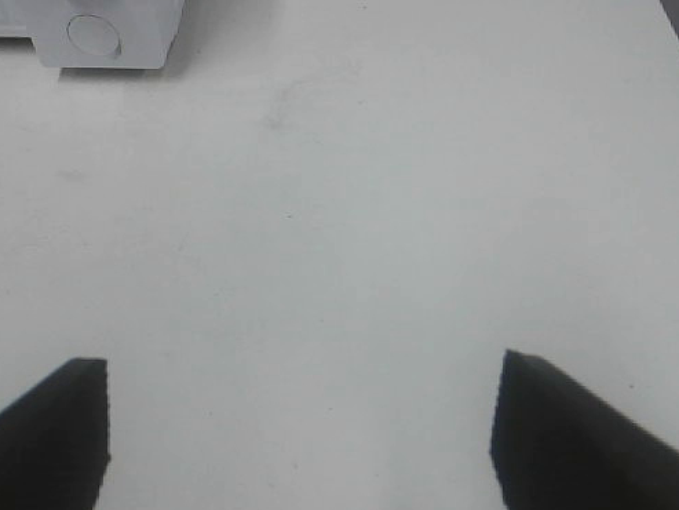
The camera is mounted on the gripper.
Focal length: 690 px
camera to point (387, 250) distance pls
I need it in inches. 17.0 in
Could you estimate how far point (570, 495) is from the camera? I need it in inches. 3.8 in
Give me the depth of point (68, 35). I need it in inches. 18.7 in
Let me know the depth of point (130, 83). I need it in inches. 20.3 in
